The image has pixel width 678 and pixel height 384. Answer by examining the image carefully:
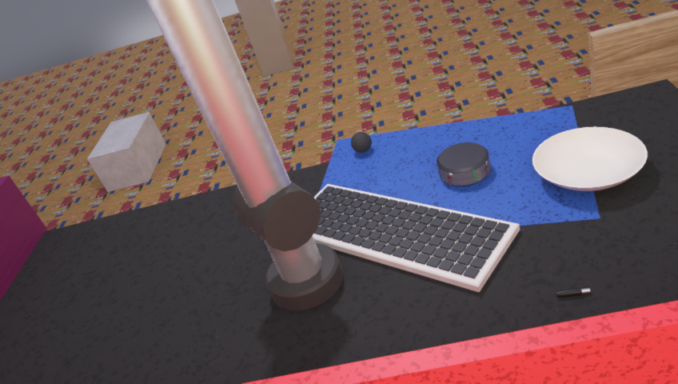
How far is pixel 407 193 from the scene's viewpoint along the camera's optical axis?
3.243ft

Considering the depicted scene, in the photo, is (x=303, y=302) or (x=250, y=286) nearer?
(x=303, y=302)

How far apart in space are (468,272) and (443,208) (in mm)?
151

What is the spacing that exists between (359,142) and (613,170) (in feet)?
1.439

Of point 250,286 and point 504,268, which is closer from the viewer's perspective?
point 504,268

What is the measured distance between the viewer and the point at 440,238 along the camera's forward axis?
0.849m

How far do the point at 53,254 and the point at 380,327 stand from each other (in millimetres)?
723

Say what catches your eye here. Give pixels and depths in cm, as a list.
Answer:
- ball [360, 142]: 110.6 cm
- keyboard [413, 235]: 87.1 cm
- bowl [589, 158]: 92.2 cm
- can [464, 164]: 94.8 cm

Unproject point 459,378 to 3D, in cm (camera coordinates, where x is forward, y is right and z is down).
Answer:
(45.4, 9.2, 14.3)

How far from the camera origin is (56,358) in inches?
35.38

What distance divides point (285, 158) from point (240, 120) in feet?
7.456

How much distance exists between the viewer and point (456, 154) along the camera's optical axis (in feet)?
3.210

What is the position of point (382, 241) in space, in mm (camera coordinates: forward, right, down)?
(880, 65, 73)

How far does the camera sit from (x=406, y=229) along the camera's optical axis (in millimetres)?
891

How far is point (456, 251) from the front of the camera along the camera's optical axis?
32.38 inches

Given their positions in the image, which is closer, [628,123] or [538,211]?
[538,211]

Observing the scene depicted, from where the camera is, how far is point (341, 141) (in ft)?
3.909

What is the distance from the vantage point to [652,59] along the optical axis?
8.147ft
